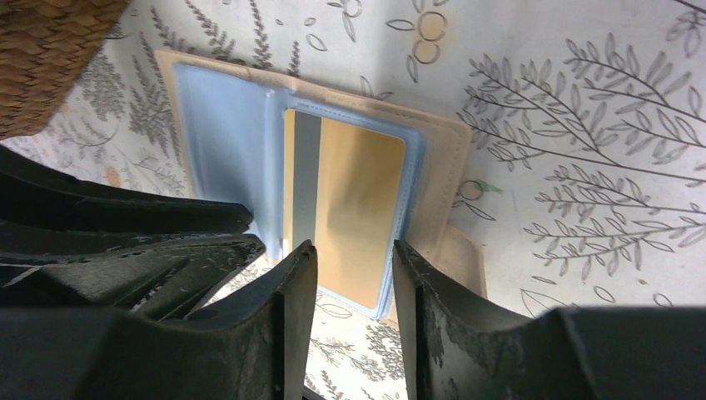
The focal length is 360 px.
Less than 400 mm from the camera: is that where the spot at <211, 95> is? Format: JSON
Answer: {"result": true}
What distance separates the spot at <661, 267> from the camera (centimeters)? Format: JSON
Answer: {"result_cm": 11.1}
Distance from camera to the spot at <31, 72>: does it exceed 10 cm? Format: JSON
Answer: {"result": true}
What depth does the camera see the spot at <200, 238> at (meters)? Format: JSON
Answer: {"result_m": 0.159}
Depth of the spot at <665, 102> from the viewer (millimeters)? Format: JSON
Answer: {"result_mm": 96}
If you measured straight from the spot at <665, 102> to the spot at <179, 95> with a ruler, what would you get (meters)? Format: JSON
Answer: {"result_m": 0.203}
